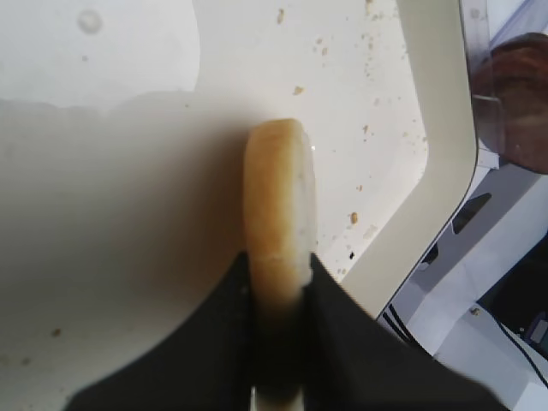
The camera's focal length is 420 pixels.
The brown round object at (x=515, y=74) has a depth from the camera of 20.7 centimetres.
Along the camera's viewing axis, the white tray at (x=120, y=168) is 12.4 centimetres out.
